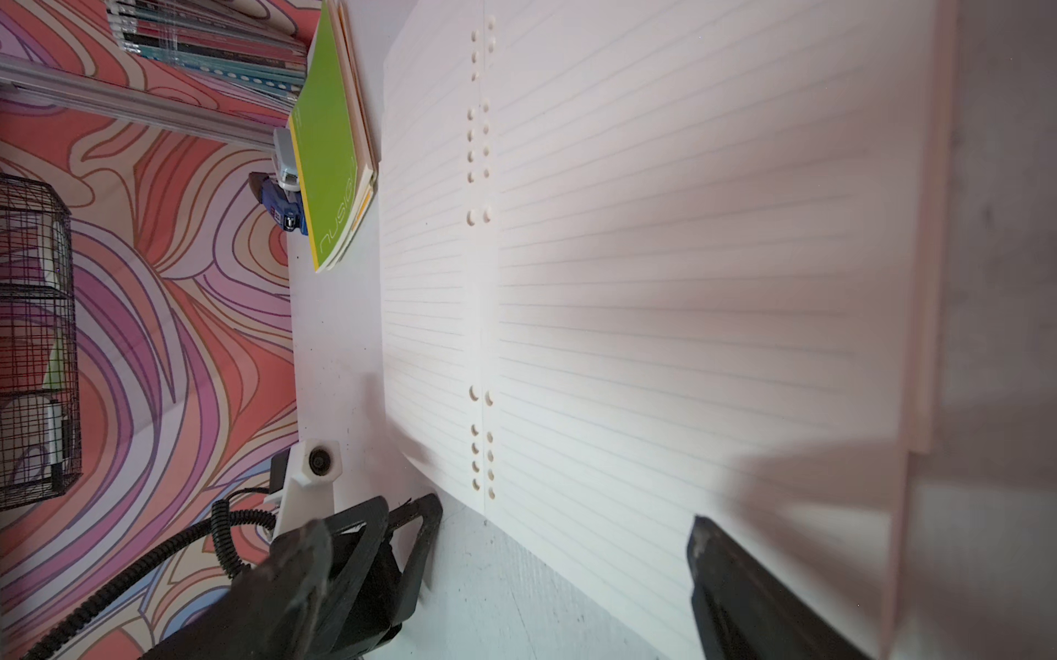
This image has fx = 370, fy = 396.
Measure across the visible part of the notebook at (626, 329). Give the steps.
Real size ≈ 30.2 cm
Edges: (382, 329), (933, 329)
Size in pixels = 933 - 382 = 551 px
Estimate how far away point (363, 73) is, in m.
0.34
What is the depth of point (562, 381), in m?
0.16
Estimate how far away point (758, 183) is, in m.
0.10
